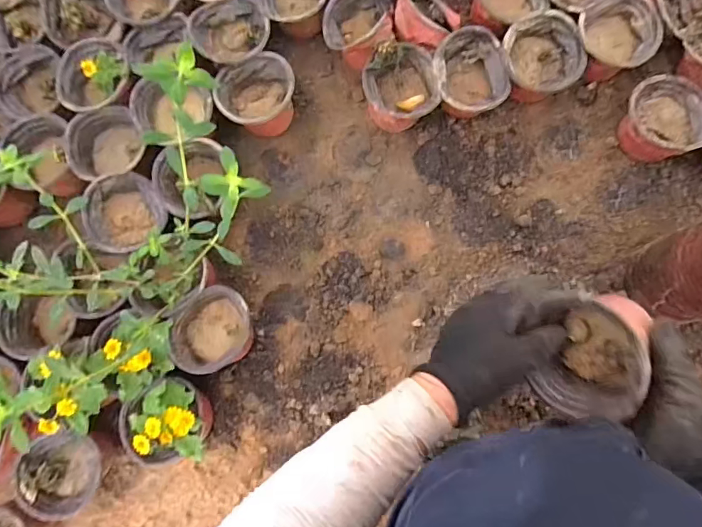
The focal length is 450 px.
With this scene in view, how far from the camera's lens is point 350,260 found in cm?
59.4

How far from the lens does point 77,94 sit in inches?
23.67

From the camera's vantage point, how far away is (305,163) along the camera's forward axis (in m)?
0.618

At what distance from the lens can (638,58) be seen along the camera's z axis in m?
0.561

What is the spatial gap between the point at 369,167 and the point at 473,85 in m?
0.169

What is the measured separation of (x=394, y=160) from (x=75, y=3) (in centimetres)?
46.3

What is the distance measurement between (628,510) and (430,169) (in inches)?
18.44

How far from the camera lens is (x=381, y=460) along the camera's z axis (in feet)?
1.031

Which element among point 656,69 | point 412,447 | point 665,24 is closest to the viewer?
point 412,447

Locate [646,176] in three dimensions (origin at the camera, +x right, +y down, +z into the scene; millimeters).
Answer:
(384, -112, 584)

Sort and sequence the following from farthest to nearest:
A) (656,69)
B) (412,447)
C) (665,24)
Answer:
(656,69) → (665,24) → (412,447)

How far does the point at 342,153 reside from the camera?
61.7 centimetres

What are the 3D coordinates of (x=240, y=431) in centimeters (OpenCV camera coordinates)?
(-14.1, 21.4, 57.2)

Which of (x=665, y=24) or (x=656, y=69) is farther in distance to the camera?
(x=656, y=69)

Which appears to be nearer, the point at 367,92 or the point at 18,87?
the point at 367,92

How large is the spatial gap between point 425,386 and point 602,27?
0.545 m

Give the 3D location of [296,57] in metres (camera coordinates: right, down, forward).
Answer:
(-0.077, -0.290, 0.633)

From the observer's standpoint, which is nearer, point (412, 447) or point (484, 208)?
point (412, 447)

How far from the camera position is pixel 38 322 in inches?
23.32

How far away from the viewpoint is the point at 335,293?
0.593 metres

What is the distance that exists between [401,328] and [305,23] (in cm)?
43.2

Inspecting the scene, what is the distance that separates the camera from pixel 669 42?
55.2 centimetres

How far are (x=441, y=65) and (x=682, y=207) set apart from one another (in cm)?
35.6
